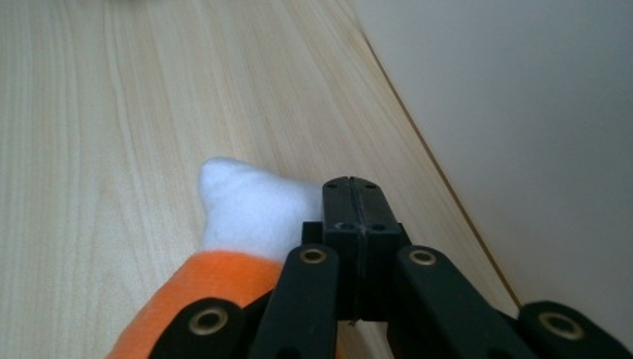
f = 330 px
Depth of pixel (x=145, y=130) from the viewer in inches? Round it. approx. 6 in
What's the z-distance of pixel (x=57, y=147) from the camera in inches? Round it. approx. 6 in
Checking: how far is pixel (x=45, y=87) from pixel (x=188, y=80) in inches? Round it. approx. 3 in
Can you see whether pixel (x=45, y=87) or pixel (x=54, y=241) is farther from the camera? pixel (x=45, y=87)
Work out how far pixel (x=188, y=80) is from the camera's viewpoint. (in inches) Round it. approx. 7 in
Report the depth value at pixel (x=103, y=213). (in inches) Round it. approx. 6 in
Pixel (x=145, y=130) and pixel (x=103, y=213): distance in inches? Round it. approx. 2 in
